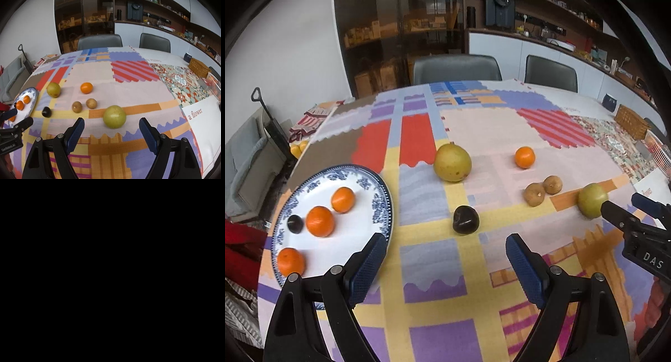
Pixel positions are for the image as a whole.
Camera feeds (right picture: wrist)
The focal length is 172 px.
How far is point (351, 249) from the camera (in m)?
0.16
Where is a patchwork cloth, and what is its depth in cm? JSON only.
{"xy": [420, 195], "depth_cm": 21.5}
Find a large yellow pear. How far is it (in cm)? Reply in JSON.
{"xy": [452, 163], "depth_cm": 19.6}
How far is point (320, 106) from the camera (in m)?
1.06
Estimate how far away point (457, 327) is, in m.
0.12
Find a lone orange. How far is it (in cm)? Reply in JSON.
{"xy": [524, 157], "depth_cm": 22.2}
